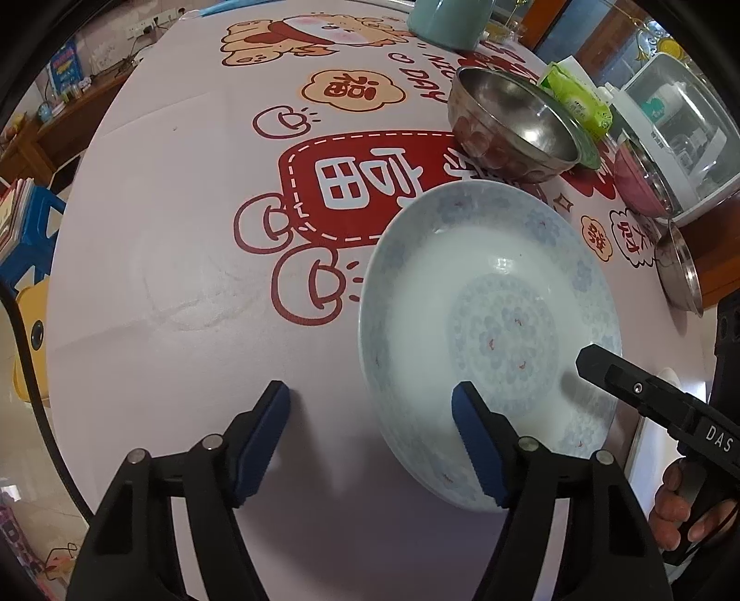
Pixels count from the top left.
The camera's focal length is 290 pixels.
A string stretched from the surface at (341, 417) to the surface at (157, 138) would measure 24.0cm.
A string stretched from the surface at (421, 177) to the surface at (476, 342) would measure 11.1cm.
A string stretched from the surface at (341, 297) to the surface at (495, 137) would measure 13.5cm.
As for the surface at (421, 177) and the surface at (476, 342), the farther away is the surface at (421, 177).
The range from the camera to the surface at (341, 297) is 13.9cm.
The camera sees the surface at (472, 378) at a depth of 13.5cm.
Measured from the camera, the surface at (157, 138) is 14.3cm away.
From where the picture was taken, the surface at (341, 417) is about 12.4cm away.
